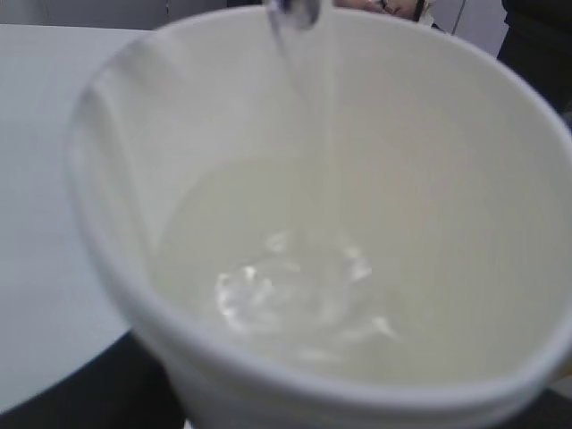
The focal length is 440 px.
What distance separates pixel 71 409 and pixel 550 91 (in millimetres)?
433

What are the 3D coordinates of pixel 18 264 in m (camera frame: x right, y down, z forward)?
(-0.172, 0.042, 0.285)

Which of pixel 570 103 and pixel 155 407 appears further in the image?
pixel 570 103

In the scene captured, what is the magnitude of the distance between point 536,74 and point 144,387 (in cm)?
41.4

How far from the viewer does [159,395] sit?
76mm

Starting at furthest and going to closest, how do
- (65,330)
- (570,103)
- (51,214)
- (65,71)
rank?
(65,71) > (570,103) > (51,214) > (65,330)

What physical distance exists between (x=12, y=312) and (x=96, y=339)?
54 mm

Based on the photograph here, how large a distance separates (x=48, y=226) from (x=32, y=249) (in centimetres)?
2.2

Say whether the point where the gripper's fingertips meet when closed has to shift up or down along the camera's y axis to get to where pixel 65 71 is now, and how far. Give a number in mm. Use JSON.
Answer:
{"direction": "up", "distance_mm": 172}

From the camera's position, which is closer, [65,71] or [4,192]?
[4,192]

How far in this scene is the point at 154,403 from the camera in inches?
2.87

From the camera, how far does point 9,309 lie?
26.0cm

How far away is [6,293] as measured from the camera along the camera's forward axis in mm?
268

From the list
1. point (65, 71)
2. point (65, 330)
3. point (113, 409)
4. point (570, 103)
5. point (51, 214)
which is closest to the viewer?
point (113, 409)

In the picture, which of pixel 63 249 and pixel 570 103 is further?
pixel 570 103

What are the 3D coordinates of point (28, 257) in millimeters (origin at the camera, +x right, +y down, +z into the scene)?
(-169, 38, 291)

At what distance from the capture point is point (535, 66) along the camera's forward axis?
0.378 metres

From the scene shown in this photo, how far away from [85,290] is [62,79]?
29.2 cm

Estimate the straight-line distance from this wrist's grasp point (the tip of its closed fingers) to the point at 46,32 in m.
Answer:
0.585

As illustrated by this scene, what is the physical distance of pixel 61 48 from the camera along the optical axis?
0.527m

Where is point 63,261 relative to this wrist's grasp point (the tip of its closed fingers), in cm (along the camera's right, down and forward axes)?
(-14.9, 0.9, 17.1)

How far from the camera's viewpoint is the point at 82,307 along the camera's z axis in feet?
0.871

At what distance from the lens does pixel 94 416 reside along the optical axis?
0.063 metres

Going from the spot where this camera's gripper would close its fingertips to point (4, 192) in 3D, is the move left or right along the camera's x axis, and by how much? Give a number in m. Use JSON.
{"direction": "left", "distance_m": 0.214}

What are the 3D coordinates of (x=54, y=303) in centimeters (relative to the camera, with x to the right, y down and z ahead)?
(-13.9, 6.2, 26.6)

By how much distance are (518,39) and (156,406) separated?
0.413 metres

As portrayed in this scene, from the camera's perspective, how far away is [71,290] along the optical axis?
0.274 m
